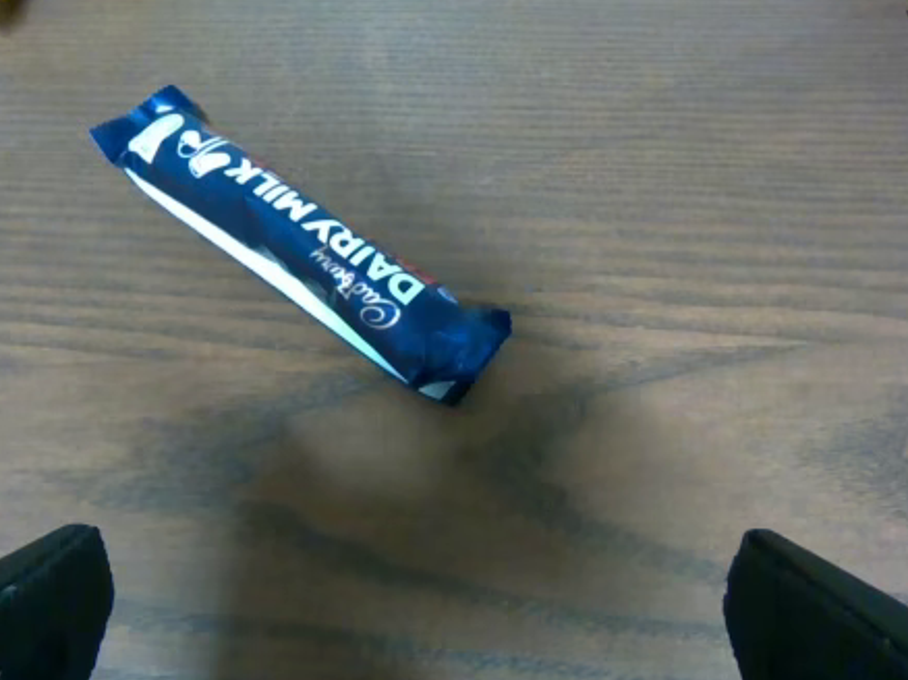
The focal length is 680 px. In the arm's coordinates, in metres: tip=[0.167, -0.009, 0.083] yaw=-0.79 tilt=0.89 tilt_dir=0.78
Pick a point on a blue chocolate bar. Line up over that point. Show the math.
Blue chocolate bar: pixel (434, 338)
Where the gripper would land: (407, 600)
Gap right in the picture ≈ 0.007 m
Gap up in the picture ≈ 0.068 m
Picture right, in the arm's axes = (cos(yaw), sin(yaw)) = (cos(-0.79), sin(-0.79)) = (0.704, -0.710)
Picture up, in the arm's axes = (-sin(yaw), cos(yaw)) = (0.710, 0.704)
Move = gap right × picture right + gap up × picture up = 0.007 × (0.704, -0.710) + 0.068 × (0.710, 0.704) = (0.053, 0.043) m
Target = tip + move = (0.167, -0.009) + (0.053, 0.043) = (0.220, 0.034) m
Length of the move = √(0.053² + 0.043²) = 0.068 m
Lined up before moving (within 0.02 m)? 0.068 ≥ 0.02, so no
